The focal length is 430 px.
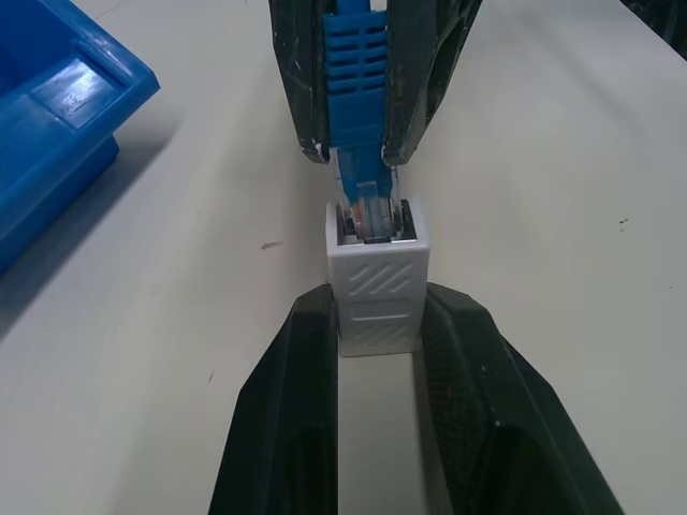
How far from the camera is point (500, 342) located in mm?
69

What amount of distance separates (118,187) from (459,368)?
5.58 inches

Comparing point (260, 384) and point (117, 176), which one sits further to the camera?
point (117, 176)

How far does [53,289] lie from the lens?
0.125 metres

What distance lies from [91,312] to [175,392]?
0.131 feet

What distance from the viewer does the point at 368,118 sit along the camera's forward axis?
0.079 m

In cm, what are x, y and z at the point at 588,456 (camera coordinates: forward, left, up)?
(5.7, -3.4, -2.7)

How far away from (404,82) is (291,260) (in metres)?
0.063

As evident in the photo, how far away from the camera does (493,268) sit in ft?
0.376

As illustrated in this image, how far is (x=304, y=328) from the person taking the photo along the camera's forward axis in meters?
0.075

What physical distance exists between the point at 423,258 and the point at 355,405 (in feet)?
0.118

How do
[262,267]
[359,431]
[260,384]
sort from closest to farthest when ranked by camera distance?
[260,384] < [359,431] < [262,267]

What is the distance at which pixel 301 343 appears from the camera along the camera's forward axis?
2.78 inches

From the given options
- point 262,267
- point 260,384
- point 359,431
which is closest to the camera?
point 260,384

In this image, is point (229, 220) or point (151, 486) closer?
point (151, 486)

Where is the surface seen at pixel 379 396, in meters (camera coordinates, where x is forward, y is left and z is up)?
(0.094, -0.008, -0.031)

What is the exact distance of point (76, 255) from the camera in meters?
0.133

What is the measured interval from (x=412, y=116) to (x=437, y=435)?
5.9 cm

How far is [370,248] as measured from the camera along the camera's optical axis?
0.084 metres

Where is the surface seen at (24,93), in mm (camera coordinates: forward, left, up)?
(118, 90, 47)

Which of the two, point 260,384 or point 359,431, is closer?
point 260,384

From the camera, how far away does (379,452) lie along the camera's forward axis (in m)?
0.086
